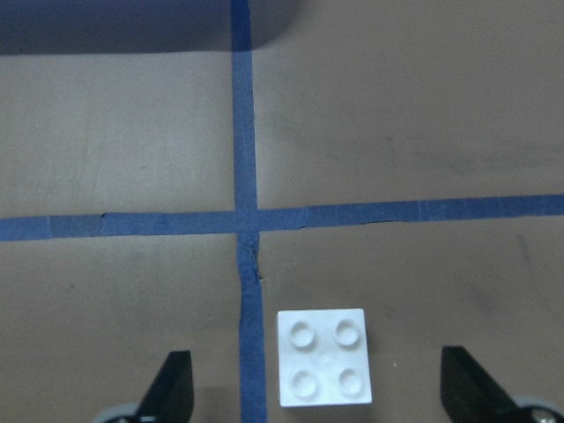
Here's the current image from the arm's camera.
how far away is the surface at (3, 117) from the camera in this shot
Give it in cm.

19 cm

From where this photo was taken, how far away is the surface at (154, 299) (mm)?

169 mm

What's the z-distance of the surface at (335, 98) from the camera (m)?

0.20 m

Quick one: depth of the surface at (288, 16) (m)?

0.21 m

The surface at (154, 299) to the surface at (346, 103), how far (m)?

0.13 m

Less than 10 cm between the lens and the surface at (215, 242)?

No

